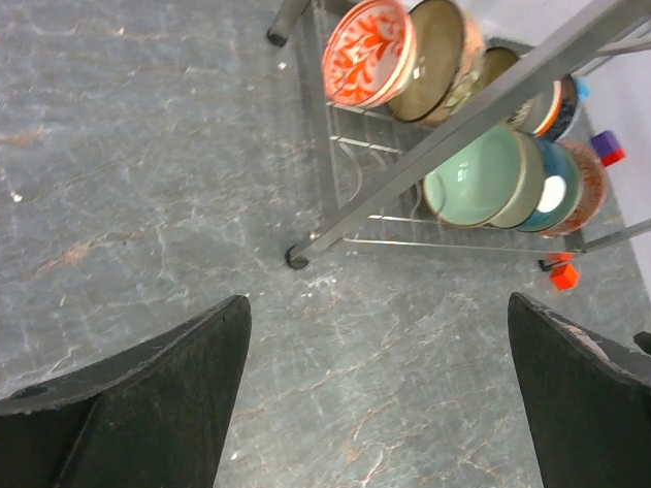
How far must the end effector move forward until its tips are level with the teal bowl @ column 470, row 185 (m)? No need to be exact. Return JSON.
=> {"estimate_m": 0.29}
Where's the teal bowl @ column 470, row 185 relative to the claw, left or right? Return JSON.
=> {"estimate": "right"}
